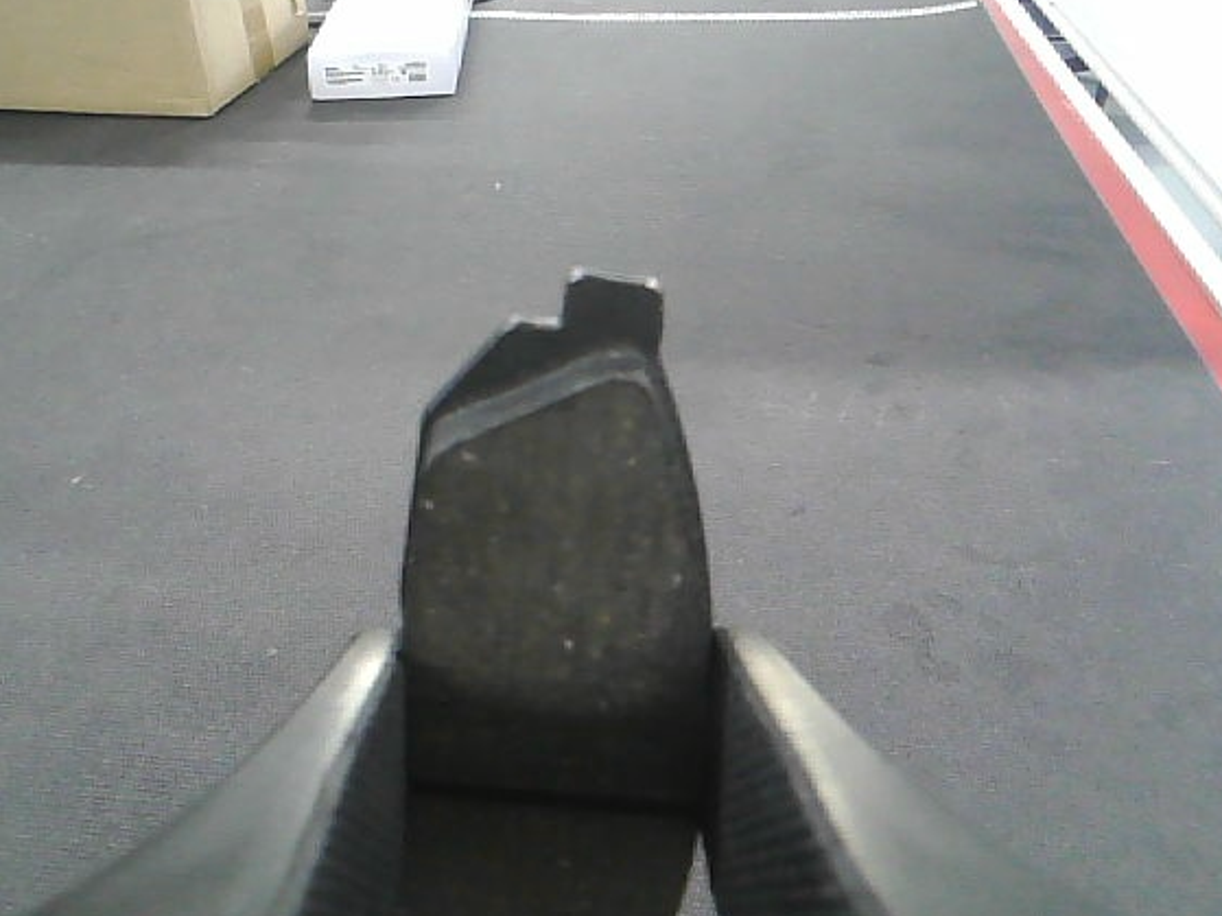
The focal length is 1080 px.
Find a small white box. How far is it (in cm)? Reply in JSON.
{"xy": [390, 42], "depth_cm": 104.5}
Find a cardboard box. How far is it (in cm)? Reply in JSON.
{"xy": [99, 31], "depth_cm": 99.1}
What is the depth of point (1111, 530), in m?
0.51
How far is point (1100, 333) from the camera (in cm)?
65.7
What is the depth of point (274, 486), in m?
0.56
